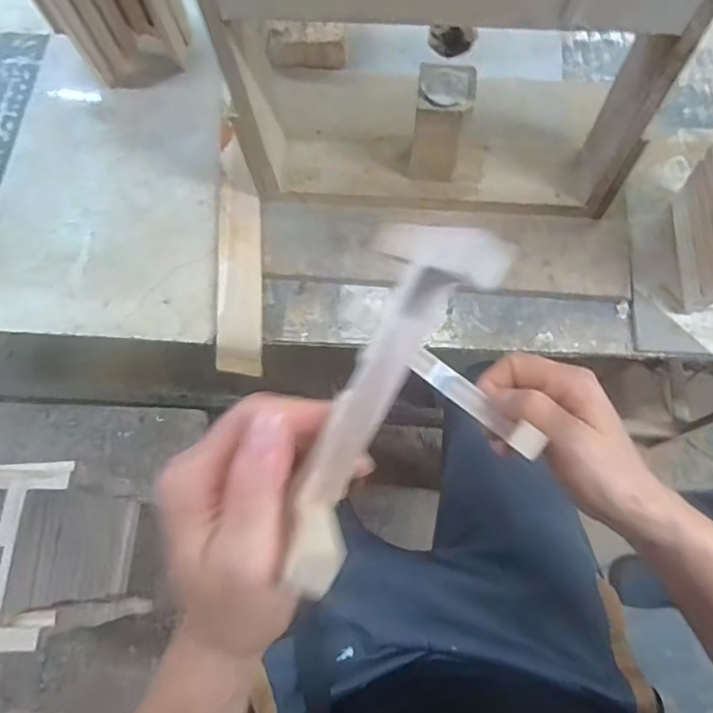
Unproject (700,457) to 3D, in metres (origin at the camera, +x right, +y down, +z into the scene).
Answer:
(0.779, 0.228, 1.172)

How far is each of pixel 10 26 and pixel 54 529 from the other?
0.695 meters

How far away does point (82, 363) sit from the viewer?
126.3 cm

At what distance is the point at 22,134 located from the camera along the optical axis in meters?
0.714

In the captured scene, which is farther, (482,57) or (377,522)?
(377,522)

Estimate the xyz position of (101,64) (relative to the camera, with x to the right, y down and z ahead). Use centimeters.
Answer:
(-31.5, -36.3, 67.4)

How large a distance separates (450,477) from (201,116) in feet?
1.810

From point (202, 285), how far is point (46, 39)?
0.450 m

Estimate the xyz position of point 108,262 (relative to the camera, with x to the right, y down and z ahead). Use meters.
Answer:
(-0.292, -0.111, 0.644)

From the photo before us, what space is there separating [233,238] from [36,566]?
0.405 m

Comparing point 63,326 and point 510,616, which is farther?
point 63,326

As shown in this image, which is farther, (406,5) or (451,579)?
(451,579)

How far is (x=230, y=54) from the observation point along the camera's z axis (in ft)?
1.474

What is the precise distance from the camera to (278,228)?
633 millimetres

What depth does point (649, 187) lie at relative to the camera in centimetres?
62.7

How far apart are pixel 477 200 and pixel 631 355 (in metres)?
0.247

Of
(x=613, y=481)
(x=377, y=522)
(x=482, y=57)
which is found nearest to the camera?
(x=613, y=481)

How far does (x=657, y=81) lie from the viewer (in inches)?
17.01

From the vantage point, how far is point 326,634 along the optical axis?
21.20 inches

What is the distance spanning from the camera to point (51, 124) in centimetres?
71.0

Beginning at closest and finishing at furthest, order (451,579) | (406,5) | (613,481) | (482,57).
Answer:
1. (613,481)
2. (406,5)
3. (451,579)
4. (482,57)

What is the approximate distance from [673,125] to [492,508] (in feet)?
1.765

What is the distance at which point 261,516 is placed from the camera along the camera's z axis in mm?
228
